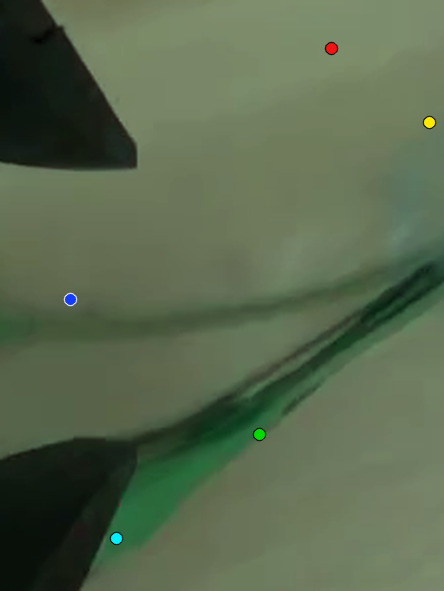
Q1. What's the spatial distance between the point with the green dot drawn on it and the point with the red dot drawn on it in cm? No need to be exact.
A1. 14

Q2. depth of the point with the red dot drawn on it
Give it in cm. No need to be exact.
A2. 22

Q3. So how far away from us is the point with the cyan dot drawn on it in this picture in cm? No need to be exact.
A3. 21

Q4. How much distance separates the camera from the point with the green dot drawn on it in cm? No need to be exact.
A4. 21

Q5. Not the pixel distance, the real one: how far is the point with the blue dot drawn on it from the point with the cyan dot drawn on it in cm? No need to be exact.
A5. 8

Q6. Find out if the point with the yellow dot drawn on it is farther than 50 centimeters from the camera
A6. No

